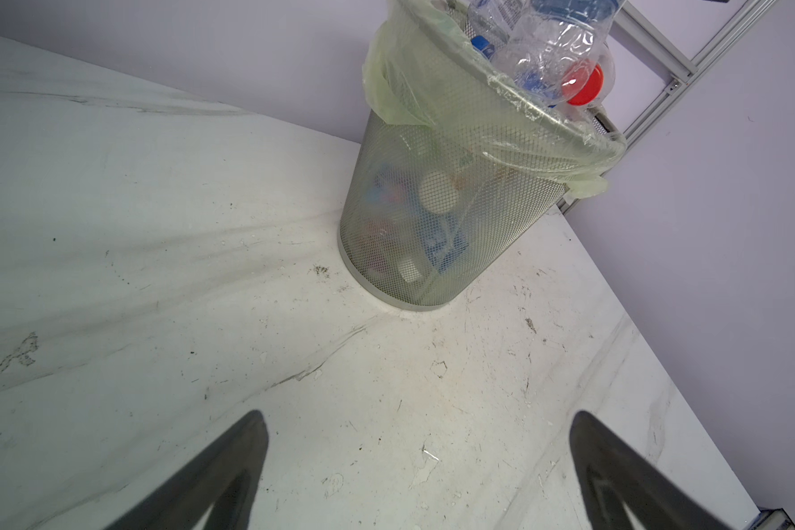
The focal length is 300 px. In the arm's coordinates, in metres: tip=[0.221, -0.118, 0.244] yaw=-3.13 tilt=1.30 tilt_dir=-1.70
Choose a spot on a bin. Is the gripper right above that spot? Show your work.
Bin: at (469, 158)
Going straight down, the gripper lands at: (294, 523)
Gap right in the picture ~ 0.044 m
Gap up in the picture ~ 0.201 m
Picture right, in the arm's axes = (cos(yaw), sin(yaw)) = (cos(-3.13), sin(-3.13)) = (-1.000, -0.012)
Picture up, in the arm's axes = (-sin(yaw), cos(yaw)) = (0.012, -1.000)
Move = gap right * picture right + gap up * picture up = 0.044 * (-1.000, -0.012) + 0.201 * (0.012, -1.000) = (-0.042, -0.202) m
New position = tip + move = (0.221, -0.118) + (-0.042, -0.202) = (0.179, -0.320) m
Length of the move = sqrt((-0.042)**2 + (-0.202)**2) = 0.206 m
Lined up (within 0.02 m)? 0.206 >= 0.02, so no
